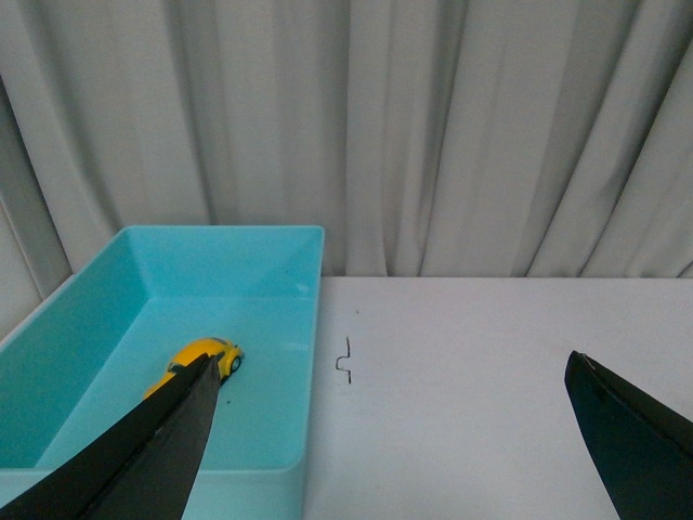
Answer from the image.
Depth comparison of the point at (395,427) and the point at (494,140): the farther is the point at (494,140).
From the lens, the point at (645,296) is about 58.2 centimeters away.
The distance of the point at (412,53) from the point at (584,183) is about 26.3 centimeters.
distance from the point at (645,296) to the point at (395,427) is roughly 41.9 centimeters
